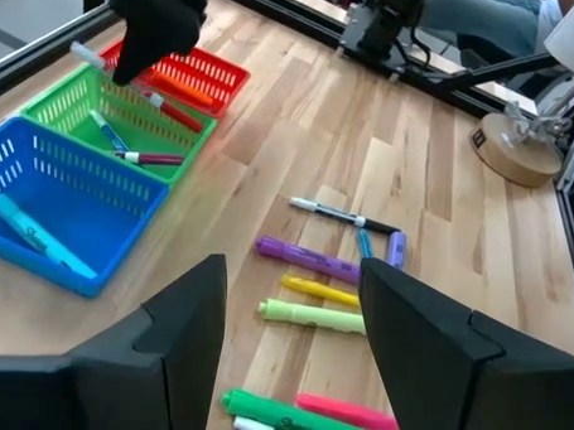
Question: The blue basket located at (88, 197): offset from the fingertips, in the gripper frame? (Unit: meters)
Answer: left: 0.180 m, down: 0.071 m and forward: 0.276 m

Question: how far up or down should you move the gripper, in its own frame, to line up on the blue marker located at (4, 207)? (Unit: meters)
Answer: down: 0.063 m

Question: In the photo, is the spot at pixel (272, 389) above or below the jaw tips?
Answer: below

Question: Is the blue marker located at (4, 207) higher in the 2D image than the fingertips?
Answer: yes

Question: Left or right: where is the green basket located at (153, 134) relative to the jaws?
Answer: left

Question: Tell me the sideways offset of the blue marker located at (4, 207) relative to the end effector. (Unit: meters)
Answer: left: 0.232 m

